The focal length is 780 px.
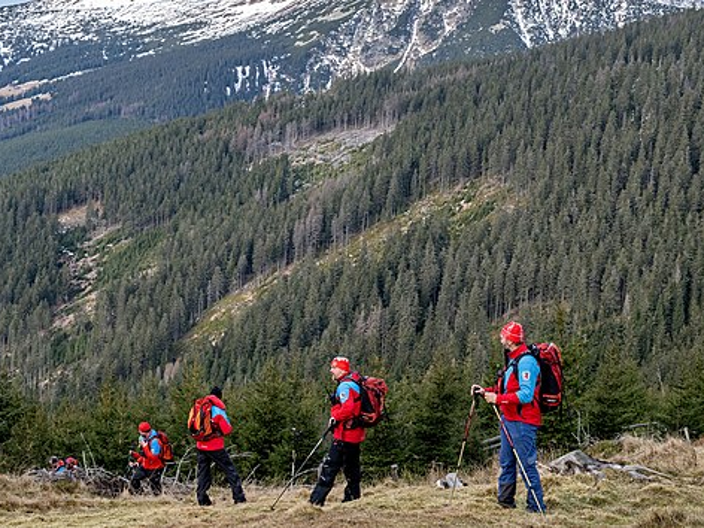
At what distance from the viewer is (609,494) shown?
15.2 m

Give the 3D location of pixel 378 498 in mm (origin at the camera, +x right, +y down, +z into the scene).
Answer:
(511, 4653, 15484)

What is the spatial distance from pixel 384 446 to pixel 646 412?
646 inches

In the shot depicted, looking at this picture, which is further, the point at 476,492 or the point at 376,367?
the point at 376,367

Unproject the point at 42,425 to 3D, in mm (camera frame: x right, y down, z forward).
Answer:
(-17811, 9326, 44040)

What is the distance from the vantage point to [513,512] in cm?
1378

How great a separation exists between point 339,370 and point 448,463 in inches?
1030

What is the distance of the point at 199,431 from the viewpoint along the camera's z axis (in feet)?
55.8

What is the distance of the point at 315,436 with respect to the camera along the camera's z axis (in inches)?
1566

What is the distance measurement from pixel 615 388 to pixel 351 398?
28.9 m

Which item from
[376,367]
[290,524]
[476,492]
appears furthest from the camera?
[376,367]

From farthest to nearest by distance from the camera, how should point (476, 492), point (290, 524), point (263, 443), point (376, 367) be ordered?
point (376, 367), point (263, 443), point (476, 492), point (290, 524)

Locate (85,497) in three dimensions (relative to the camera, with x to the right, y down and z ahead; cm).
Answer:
(-674, 592, 1944)

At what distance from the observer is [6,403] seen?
42.1 meters

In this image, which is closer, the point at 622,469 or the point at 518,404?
the point at 518,404

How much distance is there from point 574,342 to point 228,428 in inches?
1124

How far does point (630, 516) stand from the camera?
13879 millimetres

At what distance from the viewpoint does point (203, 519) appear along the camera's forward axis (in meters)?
14.0

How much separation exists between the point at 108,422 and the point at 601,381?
26563 millimetres

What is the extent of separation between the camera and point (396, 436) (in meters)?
39.4

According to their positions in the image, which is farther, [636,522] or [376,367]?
[376,367]

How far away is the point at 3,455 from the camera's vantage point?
3934 cm

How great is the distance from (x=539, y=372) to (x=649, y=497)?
4.07m
